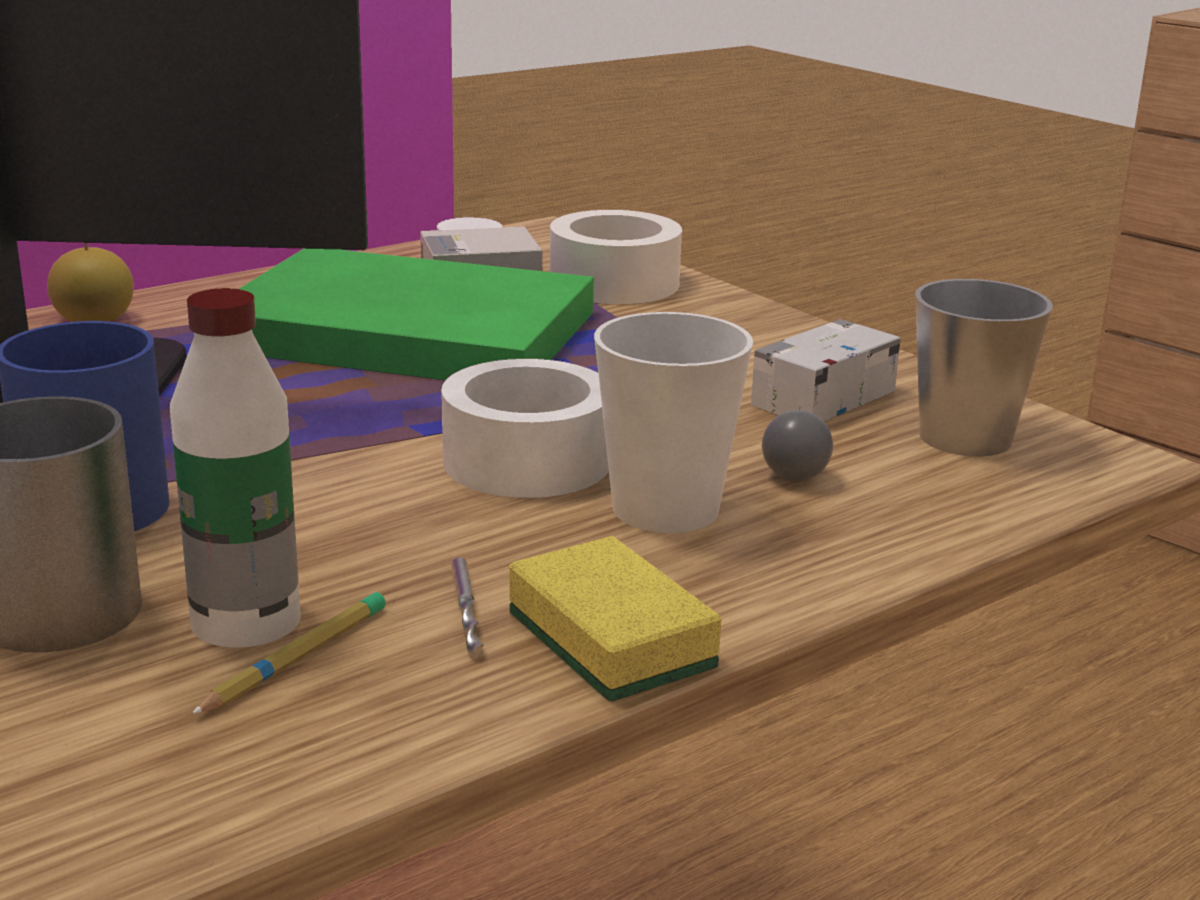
If I drew a straight line from the box seen at (825,370) to the pencil seen at (291,653), how long would it be? [cm] Return JSON. Answer: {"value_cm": 42.8}
How far is point (1047,365) away from the bottle seen at (234,479)? [cm] Return JSON. Answer: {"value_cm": 287.7}
Point (915,674) is how far from point (351,352)? [cm] Return JSON. Answer: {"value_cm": 132.2}
Depth check: which is nearer the camera, the pencil seen at (291,653) or the box seen at (825,370)? Return JSON. Answer: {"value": "pencil"}
Check which of point (167,254) and the bottle seen at (234,479) is farther from the camera. Return JSON. Answer: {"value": "point (167,254)"}
Distance of point (827,858) relative to point (542,461)? [cm] Return JSON. Answer: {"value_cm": 107.0}
